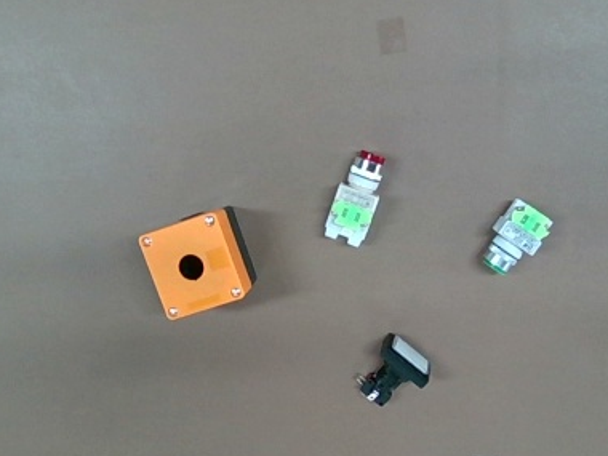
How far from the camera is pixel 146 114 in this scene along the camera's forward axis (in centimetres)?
57.3

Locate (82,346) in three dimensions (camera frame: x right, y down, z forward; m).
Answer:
(-0.216, 0.116, 0.611)

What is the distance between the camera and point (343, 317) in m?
0.582

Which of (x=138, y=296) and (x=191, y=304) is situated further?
(x=138, y=296)

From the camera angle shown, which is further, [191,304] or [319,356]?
[319,356]

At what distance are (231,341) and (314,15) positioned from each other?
12.18 inches

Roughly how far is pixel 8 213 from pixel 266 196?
0.814 feet

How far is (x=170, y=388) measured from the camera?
609 mm

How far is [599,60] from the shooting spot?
0.527m

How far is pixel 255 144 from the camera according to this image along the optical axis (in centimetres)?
56.7

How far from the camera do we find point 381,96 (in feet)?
1.804

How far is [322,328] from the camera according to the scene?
585 mm

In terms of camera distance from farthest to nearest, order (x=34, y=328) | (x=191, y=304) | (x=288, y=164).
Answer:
(x=34, y=328), (x=288, y=164), (x=191, y=304)

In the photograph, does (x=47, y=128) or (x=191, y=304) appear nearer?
(x=191, y=304)

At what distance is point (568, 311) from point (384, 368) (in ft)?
0.584

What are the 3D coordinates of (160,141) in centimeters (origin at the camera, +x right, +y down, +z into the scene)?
(-13.1, -7.9, 57.5)

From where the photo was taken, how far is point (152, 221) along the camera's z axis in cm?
58.7

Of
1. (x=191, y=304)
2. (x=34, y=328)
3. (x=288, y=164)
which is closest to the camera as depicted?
(x=191, y=304)

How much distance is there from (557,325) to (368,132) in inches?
9.82

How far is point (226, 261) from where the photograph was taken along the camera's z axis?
1.706ft

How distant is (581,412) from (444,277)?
186mm

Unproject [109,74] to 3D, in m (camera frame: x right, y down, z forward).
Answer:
(-0.176, -0.139, 0.571)

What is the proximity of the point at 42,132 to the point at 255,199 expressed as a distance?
0.208m
